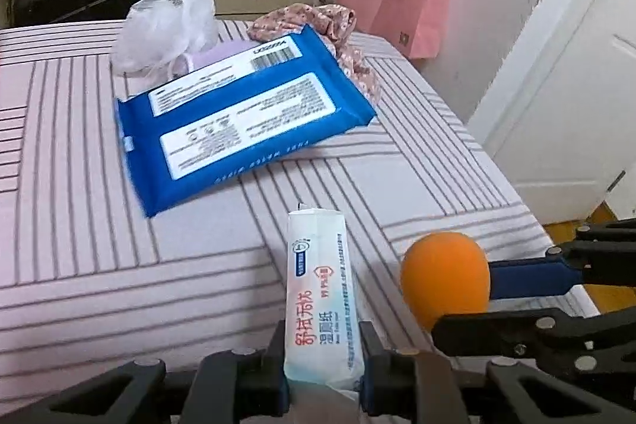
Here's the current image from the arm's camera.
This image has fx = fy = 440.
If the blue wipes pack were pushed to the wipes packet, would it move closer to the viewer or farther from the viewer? Closer.
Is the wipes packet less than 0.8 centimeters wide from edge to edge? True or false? False.
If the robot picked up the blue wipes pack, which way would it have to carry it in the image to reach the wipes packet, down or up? Down.
